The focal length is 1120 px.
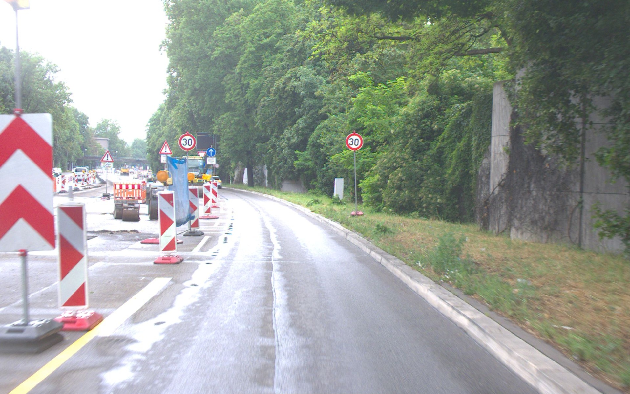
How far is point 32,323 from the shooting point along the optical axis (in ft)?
37.0

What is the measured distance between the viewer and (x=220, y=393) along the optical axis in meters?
8.00

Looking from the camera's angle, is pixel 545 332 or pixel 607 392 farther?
pixel 545 332

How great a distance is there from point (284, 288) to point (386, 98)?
30.8 meters

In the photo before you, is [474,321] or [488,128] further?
[488,128]

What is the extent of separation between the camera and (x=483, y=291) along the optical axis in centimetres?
1356

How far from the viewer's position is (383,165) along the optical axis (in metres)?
45.5

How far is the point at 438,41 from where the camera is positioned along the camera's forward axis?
3597 cm

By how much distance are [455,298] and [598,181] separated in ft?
40.3

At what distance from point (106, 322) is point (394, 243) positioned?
1307 centimetres

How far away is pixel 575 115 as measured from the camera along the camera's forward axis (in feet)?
66.9

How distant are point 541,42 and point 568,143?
588cm

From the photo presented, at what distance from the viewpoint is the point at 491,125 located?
118 feet

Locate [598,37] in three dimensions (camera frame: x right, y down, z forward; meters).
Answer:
(4.79, -2.59, 18.85)

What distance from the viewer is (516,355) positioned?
917 cm

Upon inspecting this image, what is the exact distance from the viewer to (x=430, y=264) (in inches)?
701

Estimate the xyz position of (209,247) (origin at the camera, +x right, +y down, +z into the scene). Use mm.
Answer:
(-2207, 1159, 24091)

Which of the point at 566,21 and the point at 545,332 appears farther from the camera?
the point at 566,21

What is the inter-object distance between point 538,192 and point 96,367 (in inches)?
708

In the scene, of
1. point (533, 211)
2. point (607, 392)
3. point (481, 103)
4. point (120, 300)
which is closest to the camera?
point (607, 392)

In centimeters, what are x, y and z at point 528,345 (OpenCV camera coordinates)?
(185, 129, 963)

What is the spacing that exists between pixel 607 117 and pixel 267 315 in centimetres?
1391

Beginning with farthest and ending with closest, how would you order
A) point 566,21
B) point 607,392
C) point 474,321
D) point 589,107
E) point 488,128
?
point 488,128 → point 589,107 → point 566,21 → point 474,321 → point 607,392
